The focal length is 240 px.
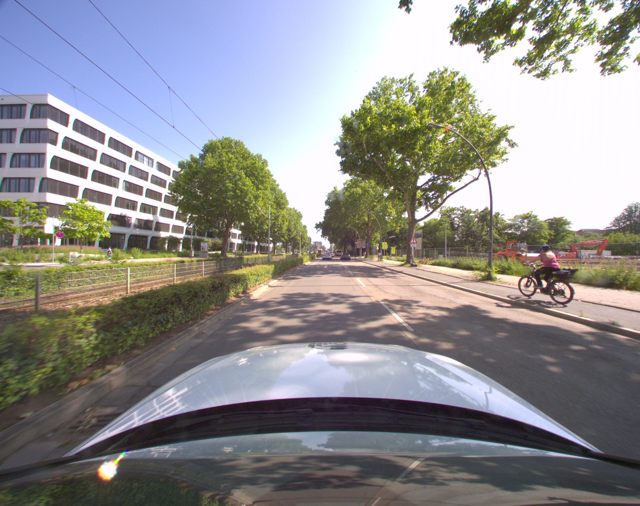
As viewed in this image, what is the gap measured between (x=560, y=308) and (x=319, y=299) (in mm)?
6517

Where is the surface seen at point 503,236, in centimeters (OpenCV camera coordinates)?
(3877, -319, 5182)

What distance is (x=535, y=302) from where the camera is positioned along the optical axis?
7.14m

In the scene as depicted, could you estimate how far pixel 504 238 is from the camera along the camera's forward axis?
47.5m

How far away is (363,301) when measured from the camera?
7117 millimetres

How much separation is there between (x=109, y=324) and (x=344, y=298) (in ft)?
18.5

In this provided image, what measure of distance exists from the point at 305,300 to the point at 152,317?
3.99m

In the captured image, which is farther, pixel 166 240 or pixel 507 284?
pixel 166 240

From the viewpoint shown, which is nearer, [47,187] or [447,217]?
[47,187]

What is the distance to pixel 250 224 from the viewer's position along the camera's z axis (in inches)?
1979

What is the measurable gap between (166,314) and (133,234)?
58.5 m

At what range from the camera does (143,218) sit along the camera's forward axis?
52091 millimetres

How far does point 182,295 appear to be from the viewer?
4.75 meters

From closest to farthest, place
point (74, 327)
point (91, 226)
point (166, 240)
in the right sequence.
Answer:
point (74, 327) → point (91, 226) → point (166, 240)

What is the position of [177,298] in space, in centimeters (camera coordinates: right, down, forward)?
(-293, 93, 479)

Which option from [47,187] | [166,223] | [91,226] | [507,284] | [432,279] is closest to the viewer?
[507,284]

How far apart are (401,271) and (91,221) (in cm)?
3862

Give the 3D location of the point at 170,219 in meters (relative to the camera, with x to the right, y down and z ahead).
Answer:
(-39.20, -8.09, 61.07)

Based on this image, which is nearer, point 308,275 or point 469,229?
point 308,275

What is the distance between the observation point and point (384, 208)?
1597 inches

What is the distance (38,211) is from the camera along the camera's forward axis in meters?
29.3

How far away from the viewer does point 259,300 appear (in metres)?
7.53

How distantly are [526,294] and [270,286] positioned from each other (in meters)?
9.64
